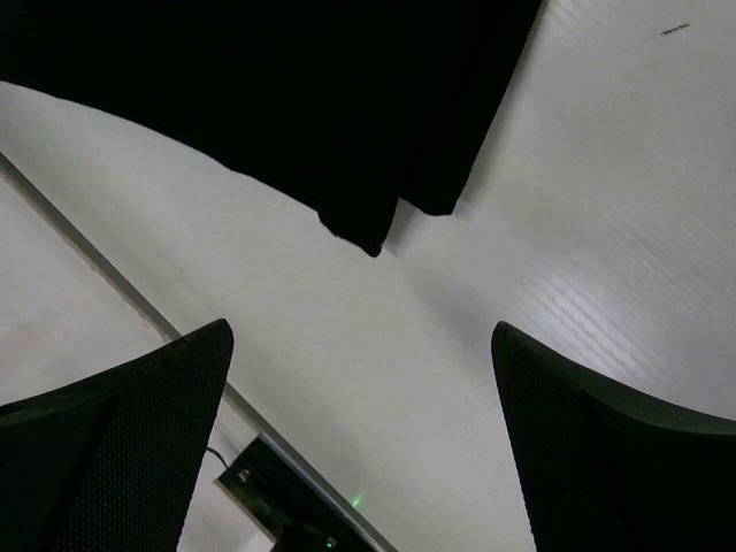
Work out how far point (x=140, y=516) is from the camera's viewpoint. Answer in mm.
92 mm
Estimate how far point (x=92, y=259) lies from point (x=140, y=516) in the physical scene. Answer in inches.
13.4 in
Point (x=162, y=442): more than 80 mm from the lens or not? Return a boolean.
true
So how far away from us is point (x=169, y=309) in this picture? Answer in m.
0.353 m
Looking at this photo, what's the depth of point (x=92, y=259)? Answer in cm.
36.9 cm
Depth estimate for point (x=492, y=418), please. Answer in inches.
9.6 in
